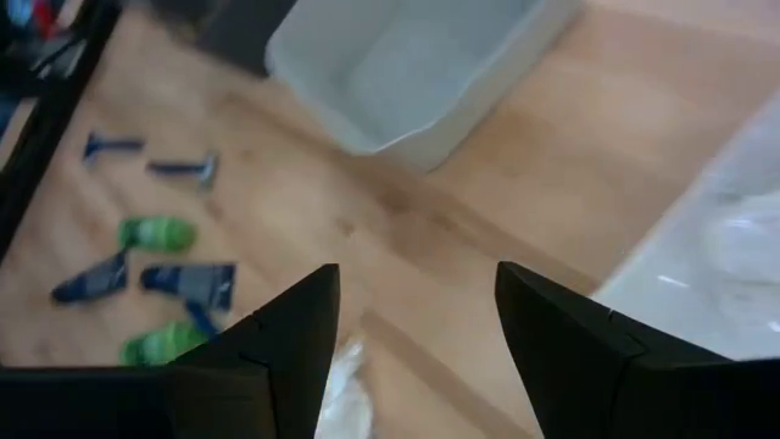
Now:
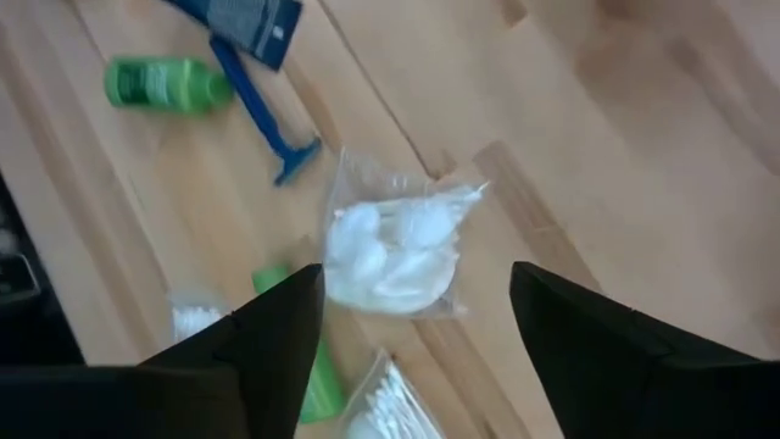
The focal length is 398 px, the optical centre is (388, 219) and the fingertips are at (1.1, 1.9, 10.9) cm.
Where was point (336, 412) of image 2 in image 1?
out of view
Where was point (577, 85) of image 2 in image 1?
[397, 258]
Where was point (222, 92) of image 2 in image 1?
[196, 336]
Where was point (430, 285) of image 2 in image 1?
[353, 428]
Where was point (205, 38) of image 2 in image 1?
[181, 305]
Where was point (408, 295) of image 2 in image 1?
out of view
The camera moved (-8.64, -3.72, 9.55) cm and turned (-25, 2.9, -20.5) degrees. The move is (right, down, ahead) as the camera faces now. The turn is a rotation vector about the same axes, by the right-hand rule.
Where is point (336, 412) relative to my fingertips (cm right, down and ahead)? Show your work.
Match in image 1: out of view, so can't triangulate
Depth ≈ 23.6 cm
Right of the camera = (x − centre x) × depth / focal length = (336 − 388) × 23.6 / 398 = -3.1 cm
Down from the camera = (y − centre y) × depth / focal length = (412 − 219) × 23.6 / 398 = 11.4 cm
From the fingertips = (right, down, depth) − fingertips = (-3.1, 11.4, 23.6) − (1.1, 1.9, 10.9) = (-4.2, 9.5, 12.7) cm
Between the fingers? no
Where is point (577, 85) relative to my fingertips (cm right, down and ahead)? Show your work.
Match in image 1: (397, 258)
Lens distortion: small
Corrected for the turn = (397, 258) rotated by (25, -2.9, 20.5) degrees = (394, 80)
Parallax in x = 394 − 577 = -183 px
Pixels from centre = 394 − 388 = 6 px
Depth = (focal length × move right − pixels from centre × move ahead) / parallax = (398 × (-8.64) − 6 × 9.55) / (-183) = (-3438.72 − 57.3) / (-183) = -3496.02 / (-183) = 19.1 cm
Right of the camera = (x − centre x) × depth / focal length = (577 − 388) × 19.1 / 398 = 9.1 cm
Down from the camera = (y − centre y) × depth / focal length = (85 − 219) × 19.1 / 398 = -6.4 cm
From the fingertips = (right, down, depth) − fingertips = (9.1, -6.4, 19.1) − (1.1, 1.9, 10.9) = (8.0, -8.3, 8.2) cm
Between the fingers? no
